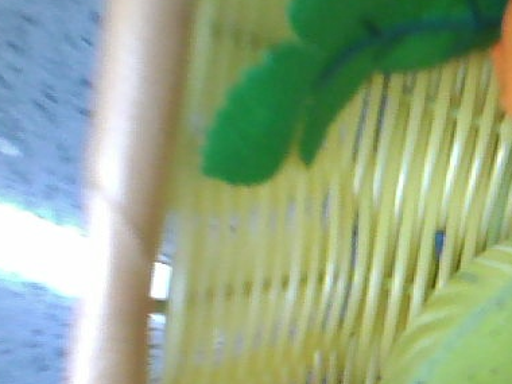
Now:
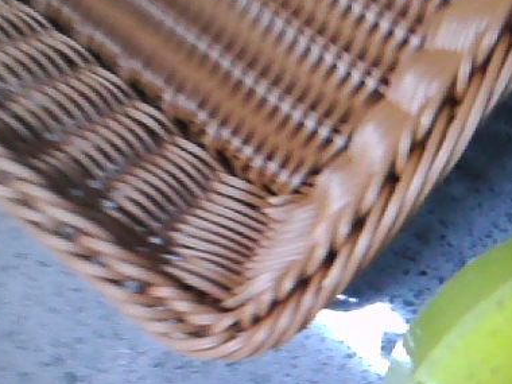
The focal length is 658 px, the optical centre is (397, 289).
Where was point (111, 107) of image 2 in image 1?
out of view
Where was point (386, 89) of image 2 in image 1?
out of view
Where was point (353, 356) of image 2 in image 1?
out of view
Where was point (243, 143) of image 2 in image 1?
out of view
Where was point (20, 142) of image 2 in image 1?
out of view
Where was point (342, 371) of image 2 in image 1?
out of view
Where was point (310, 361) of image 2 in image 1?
out of view
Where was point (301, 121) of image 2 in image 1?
out of view
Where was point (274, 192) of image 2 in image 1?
out of view
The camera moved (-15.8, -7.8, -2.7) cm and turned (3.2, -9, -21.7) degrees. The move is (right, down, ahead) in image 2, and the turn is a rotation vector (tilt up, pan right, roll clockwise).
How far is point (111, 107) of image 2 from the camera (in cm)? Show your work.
In image 1: out of view, so can't triangulate
Depth ≈ 21.7 cm
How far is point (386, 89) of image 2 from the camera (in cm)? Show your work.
In image 1: out of view, so can't triangulate
Depth ≈ 21.5 cm
